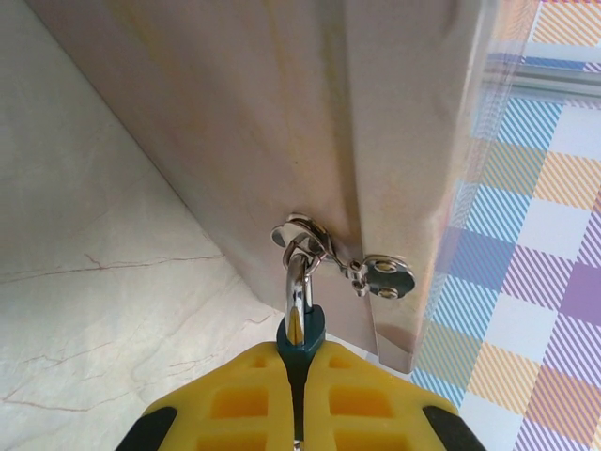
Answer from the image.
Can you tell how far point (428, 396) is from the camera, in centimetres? 6.5
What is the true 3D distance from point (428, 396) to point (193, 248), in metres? 0.102
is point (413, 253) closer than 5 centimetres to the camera no
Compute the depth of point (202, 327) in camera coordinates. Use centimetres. 16.4
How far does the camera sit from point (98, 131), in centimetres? 9.4
